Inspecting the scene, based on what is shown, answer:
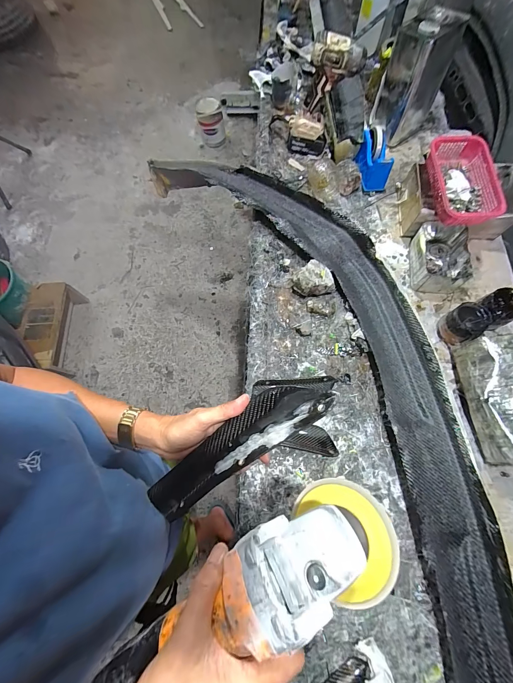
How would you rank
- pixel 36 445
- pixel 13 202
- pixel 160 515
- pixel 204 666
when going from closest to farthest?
pixel 204 666 → pixel 36 445 → pixel 160 515 → pixel 13 202

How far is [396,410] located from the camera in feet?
1.883

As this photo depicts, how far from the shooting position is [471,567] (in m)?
0.488

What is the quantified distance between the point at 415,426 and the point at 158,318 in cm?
135.9

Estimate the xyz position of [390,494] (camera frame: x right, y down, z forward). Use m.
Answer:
(0.263, 0.301, 0.547)

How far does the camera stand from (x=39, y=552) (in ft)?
0.702

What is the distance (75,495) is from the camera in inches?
10.16

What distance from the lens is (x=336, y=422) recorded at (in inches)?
23.69

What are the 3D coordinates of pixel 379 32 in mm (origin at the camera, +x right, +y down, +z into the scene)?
(401, -1004, 906)

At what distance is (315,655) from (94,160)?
298.6cm

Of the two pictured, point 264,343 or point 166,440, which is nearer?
point 166,440

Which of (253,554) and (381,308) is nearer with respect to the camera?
(253,554)

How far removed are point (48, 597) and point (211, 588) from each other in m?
0.121

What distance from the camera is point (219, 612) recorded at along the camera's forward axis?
207 millimetres

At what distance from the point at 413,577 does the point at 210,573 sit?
1.628 ft

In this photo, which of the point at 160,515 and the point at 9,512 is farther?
the point at 160,515

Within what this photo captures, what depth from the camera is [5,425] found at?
8.92 inches

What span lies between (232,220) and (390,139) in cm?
112.0

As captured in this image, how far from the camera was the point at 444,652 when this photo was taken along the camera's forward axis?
18.42 inches

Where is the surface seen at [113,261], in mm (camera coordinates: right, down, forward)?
(-890, -497, 1738)

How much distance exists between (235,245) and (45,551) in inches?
63.98

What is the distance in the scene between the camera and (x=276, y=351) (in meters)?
0.652

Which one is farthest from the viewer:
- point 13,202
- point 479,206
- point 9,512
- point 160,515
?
point 13,202
